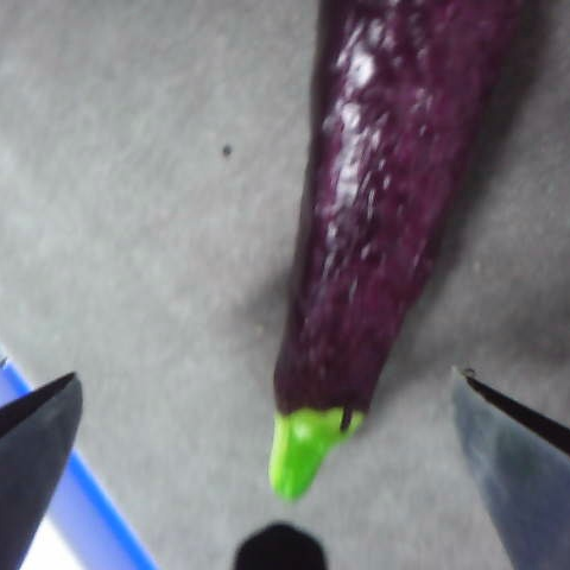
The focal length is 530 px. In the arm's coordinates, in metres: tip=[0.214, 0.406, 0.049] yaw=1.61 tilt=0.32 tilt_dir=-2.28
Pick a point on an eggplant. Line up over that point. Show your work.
Eggplant: at (407, 68)
Where the gripper would land: (281, 374)
Gap right in the image ≈ 0.029 m
Gap up in the image ≈ 0.074 m
Image right, in the arm's axes = (cos(yaw), sin(yaw)) = (cos(1.61), sin(1.61)) = (-0.039, 0.999)
Image up, in the arm's axes = (-sin(yaw), cos(yaw)) = (-0.999, -0.039)
Move = gap right × image right + gap up × image up = 0.029 × (-0.039, 0.999) + 0.074 × (-0.999, -0.039) = (-0.075, 0.026) m
New position = tip + move = (0.214, 0.406) + (-0.075, 0.026) = (0.139, 0.432) m
Distance to move = √((-0.075)² + 0.026²) = 0.079 m
Lined up before the move (within 0.02 m)? 0.079 ≥ 0.02, so no
